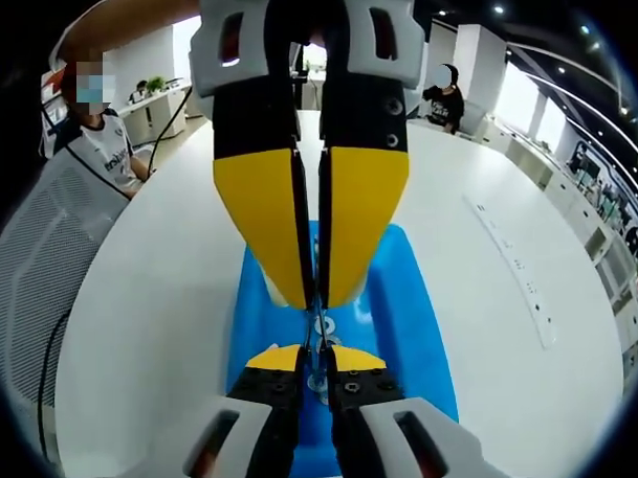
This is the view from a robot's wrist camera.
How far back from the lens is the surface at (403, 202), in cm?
~29.4 centimeters
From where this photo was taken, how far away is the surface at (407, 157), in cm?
~5.3 centimeters
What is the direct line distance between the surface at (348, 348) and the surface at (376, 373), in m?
~0.024 meters
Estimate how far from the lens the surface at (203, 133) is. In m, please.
~0.469 meters
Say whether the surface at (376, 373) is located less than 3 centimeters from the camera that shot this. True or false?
False
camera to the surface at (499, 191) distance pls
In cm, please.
~38.1 centimeters
